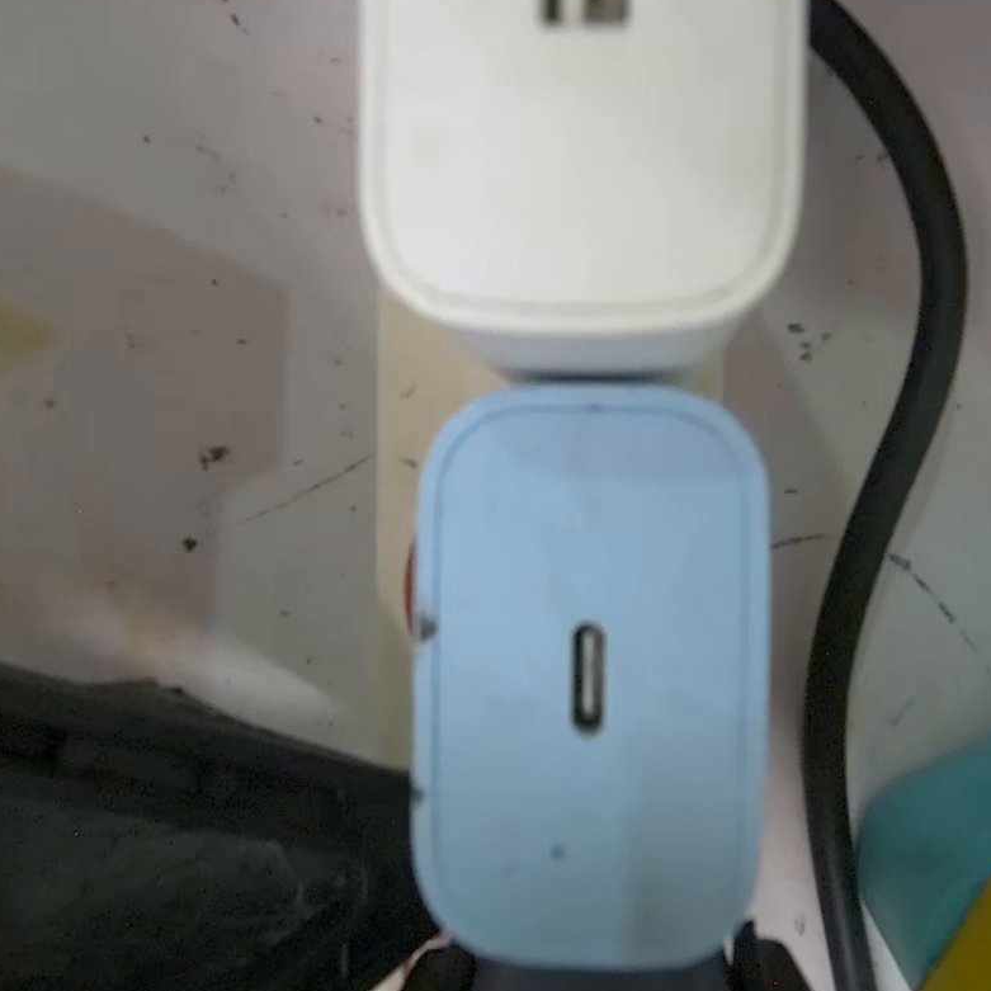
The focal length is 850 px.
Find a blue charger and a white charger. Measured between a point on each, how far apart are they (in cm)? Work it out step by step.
Blue charger: pixel (597, 494), depth ≈ 6.8 cm
White charger: pixel (580, 113), depth ≈ 6.0 cm
Offset across the image ≈ 2.5 cm
Depth offset = 6.8 − 6.0 = 0.8 cm
Distance = √(offset across the image² + depth offset²) = √(2.5² + 0.8²) = 2.6 cm
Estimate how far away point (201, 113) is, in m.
0.135
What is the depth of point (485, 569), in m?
0.068
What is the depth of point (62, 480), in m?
0.135
